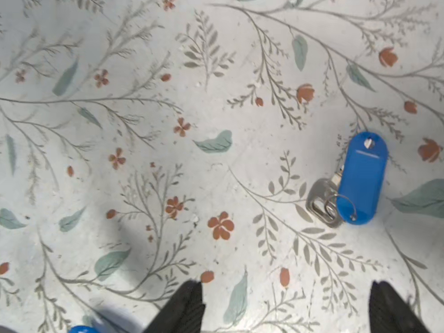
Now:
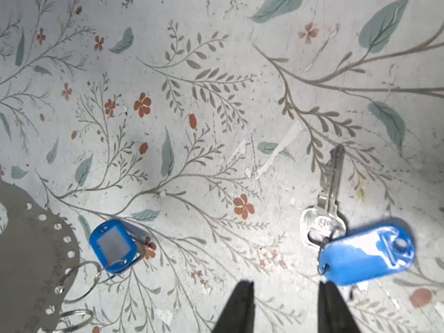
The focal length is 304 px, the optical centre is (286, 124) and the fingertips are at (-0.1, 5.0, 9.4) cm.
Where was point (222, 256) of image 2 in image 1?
out of view
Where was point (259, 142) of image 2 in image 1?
out of view
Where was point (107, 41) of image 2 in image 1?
[194, 130]
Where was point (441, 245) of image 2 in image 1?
out of view
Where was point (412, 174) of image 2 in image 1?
out of view
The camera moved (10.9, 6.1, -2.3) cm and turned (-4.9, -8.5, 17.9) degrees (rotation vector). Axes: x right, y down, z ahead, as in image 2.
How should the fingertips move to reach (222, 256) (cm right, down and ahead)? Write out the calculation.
Same point in image 1: out of view, so can't triangulate
Depth by eye ≈ 19.0 cm
Right of the camera ≈ -4.0 cm
Down from the camera ≈ 7.7 cm
Offset = (right, down, depth) - fingertips = (-4.0, 7.7, 19.0) - (-0.1, 5.0, 9.4) = (-3.9, 2.7, 9.6) cm
If I closed now, would that point be between the fingertips? no
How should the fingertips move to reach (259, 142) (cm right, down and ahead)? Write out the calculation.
Same point in image 1: out of view, so can't triangulate
Depth by eye ≈ 17.9 cm
Right of the camera = (x - centre x) · depth / focal length = (259 - 286) · 17.9 / 304 = -1.6 cm
Down from the camera = (y - centre y) · depth / focal length = (142 - 124) · 17.9 / 304 = 1.1 cm
Offset = (right, down, depth) - fingertips = (-1.6, 1.1, 17.9) - (-0.1, 5.0, 9.4) = (-1.5, -3.9, 8.5) cm
If I closed now, would that point be between the fingertips? no
